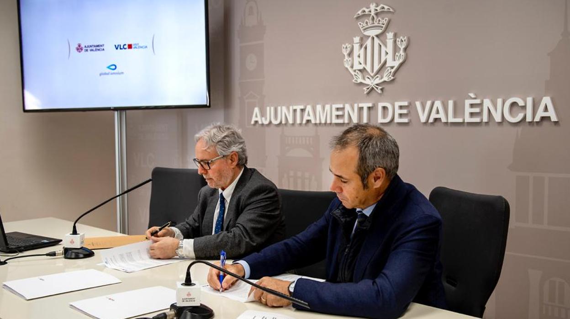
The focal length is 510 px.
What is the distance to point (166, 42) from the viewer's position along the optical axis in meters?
3.55

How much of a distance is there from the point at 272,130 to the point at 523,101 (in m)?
1.61

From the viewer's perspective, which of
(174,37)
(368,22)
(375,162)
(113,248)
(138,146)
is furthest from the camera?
(138,146)

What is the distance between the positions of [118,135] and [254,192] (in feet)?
6.83

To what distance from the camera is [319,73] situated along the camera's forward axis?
3121 millimetres

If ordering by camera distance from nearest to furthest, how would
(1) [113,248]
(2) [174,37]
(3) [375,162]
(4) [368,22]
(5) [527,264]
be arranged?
(3) [375,162] < (1) [113,248] < (5) [527,264] < (4) [368,22] < (2) [174,37]

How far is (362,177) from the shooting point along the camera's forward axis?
1588 millimetres

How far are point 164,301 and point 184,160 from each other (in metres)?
2.55

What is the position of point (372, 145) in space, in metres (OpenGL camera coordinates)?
(0.27, 0.05, -1.58)

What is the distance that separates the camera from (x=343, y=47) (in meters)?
2.97

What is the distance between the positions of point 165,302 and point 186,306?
17 centimetres

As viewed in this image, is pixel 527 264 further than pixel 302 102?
No

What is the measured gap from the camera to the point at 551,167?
2273 mm

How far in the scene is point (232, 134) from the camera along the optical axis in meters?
2.37

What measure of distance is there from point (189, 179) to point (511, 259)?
1.75 metres

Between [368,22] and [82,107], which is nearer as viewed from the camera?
[368,22]

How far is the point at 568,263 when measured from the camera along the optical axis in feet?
7.39

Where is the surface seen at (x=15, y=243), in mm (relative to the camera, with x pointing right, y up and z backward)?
(-1255, -391, -2361)

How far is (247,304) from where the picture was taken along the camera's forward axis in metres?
1.51

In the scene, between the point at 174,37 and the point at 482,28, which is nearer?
the point at 482,28

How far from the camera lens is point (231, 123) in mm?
3713

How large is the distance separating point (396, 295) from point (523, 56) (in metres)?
1.50

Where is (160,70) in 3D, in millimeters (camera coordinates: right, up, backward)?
(-886, 630, -3592)
